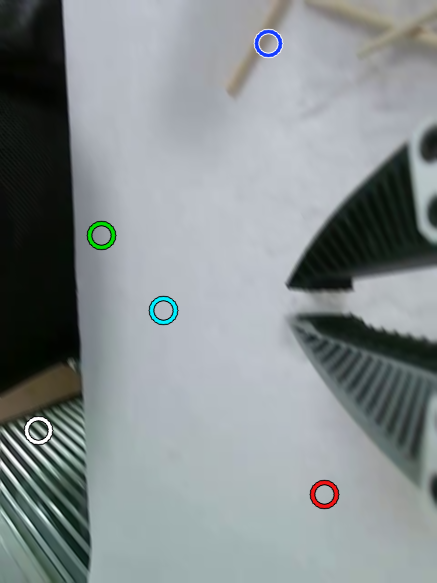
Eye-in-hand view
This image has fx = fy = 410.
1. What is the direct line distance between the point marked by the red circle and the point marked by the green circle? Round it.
29 centimeters
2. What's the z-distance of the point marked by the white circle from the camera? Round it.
98 centimeters
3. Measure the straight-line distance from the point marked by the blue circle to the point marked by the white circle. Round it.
99 centimeters
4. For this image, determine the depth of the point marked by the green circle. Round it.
40 centimeters
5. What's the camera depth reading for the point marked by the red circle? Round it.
25 centimeters
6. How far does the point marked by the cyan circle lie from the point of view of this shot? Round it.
34 centimeters
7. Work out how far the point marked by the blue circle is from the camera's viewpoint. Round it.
23 centimeters
